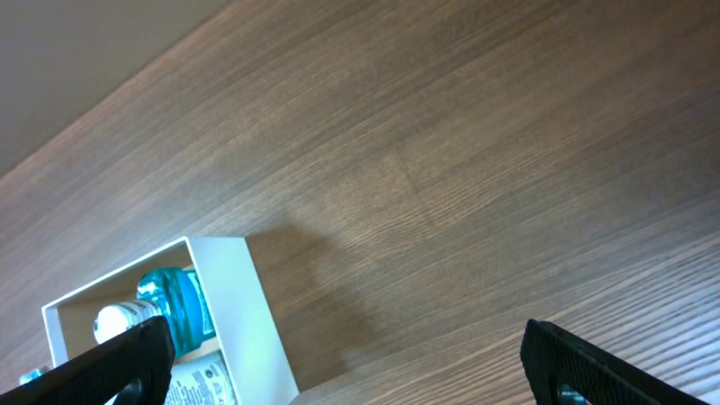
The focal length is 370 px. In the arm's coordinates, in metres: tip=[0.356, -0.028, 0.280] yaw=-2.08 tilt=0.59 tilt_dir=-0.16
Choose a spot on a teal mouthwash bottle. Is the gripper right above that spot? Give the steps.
Teal mouthwash bottle: at (171, 297)
Going straight down, the gripper lands at: (420, 268)
Error right in the image ~ -0.196 m
Error up in the image ~ -0.021 m
Image right, in the arm's axes = (cos(yaw), sin(yaw)) = (cos(-2.08), sin(-2.08)) = (-0.487, -0.873)
Image up, in the arm's axes = (-sin(yaw), cos(yaw)) = (0.873, -0.487)
Move = error right * image right + error up * image up = -0.196 * (-0.487, -0.873) + (-0.021) * (0.873, -0.487) = (0.077, 0.181) m
Goal = tip + move = (0.356, -0.028) + (0.077, 0.181) = (0.433, 0.153) m
Length of the move = sqrt(0.077**2 + 0.181**2) = 0.197 m
Lined up (within 0.02 m)? 0.197 >= 0.02, so no
